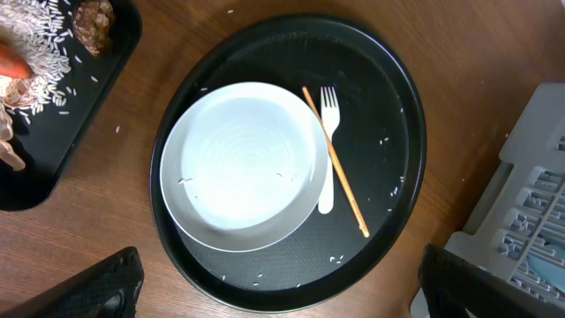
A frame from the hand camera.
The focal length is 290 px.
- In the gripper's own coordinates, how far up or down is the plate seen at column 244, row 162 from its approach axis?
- In the gripper's frame, the vertical correction needed to align with the plate seen at column 244, row 162 is 7.2 cm down.
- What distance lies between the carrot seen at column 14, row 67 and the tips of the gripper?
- It measures 26.2 cm.
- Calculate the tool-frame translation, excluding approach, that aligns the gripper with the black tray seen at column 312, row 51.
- It's 3.3 cm to the right and 3.9 cm up in the gripper's frame.
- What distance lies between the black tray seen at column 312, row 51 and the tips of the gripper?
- It measures 28.0 cm.
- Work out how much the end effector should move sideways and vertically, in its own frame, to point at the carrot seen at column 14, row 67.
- The in-plane displacement from the gripper axis to the carrot seen at column 14, row 67 amounts to 20.7 cm to the left and 4.0 cm up.
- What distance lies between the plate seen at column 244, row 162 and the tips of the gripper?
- It measures 23.3 cm.
